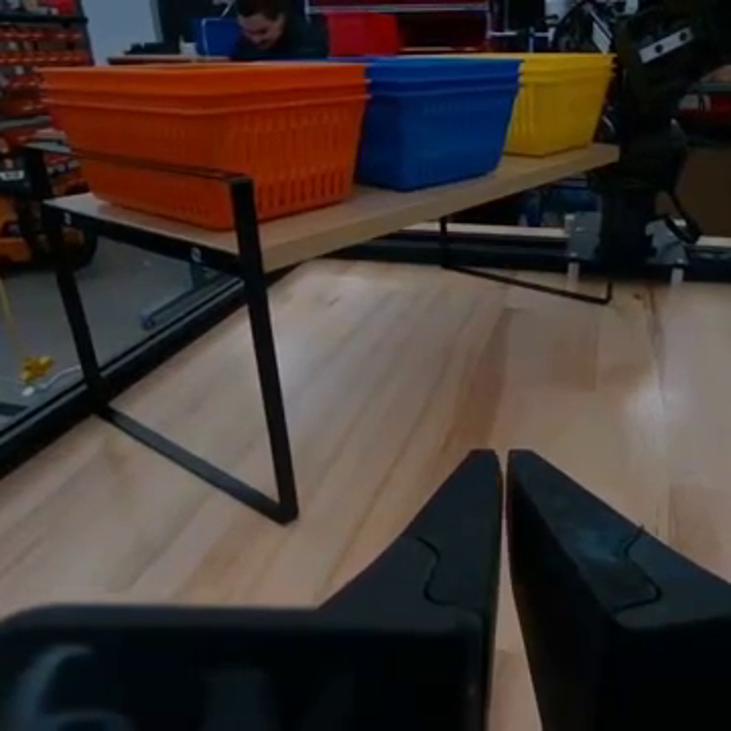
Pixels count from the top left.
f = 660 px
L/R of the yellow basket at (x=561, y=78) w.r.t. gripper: Right
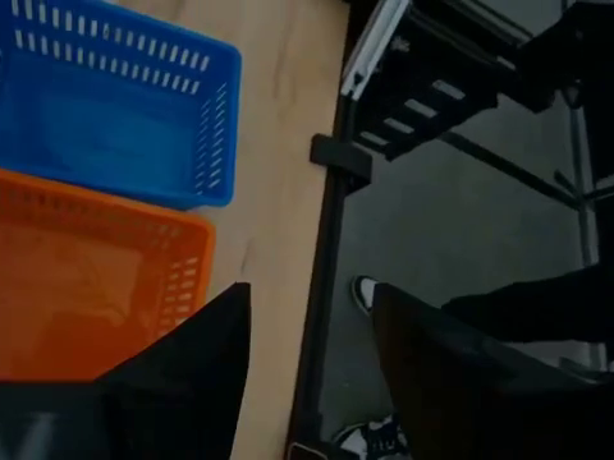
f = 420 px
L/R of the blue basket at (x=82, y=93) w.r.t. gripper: Left
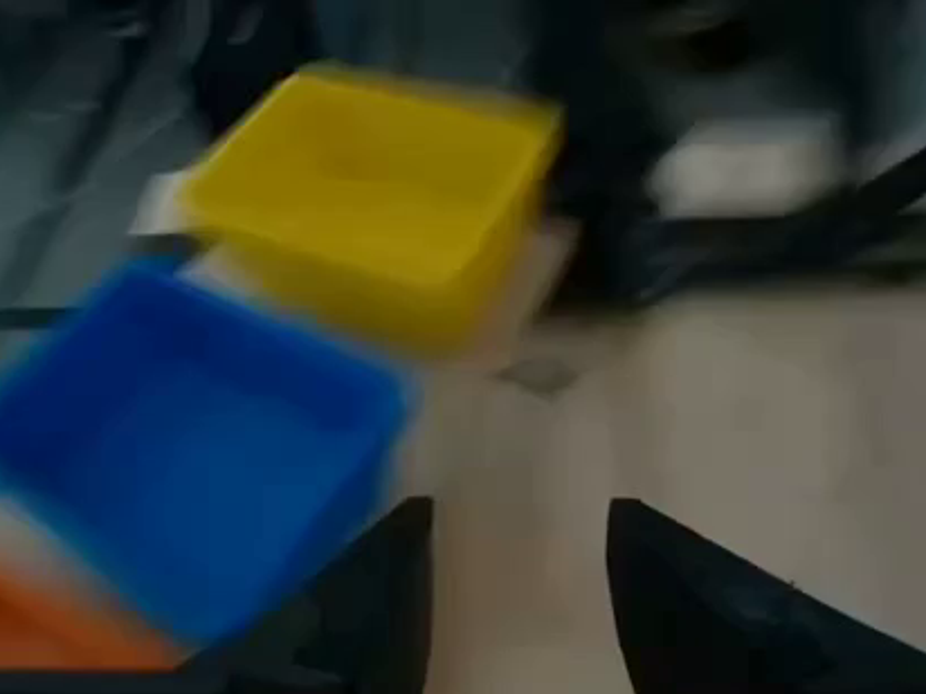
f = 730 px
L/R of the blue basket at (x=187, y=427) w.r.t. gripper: Left
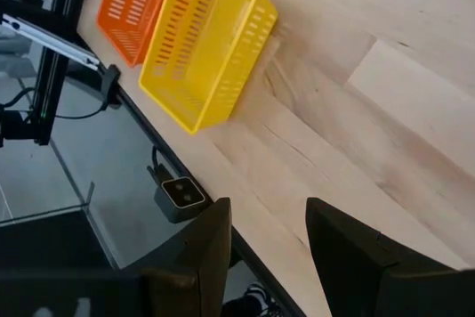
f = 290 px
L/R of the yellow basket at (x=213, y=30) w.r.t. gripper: Left
